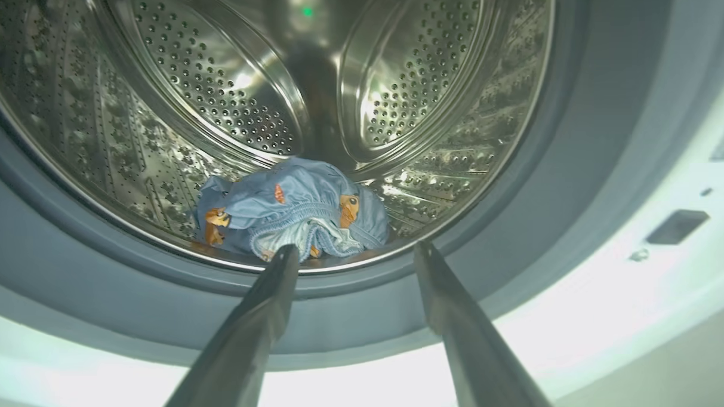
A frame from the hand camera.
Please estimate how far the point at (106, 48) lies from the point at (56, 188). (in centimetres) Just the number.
20.7

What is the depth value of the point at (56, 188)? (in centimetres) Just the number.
16.6

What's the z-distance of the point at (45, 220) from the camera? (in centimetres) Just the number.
15.5

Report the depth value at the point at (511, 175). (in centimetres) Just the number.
16.3

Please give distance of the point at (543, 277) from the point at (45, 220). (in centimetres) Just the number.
26.5

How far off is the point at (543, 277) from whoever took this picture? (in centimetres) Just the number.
13.7

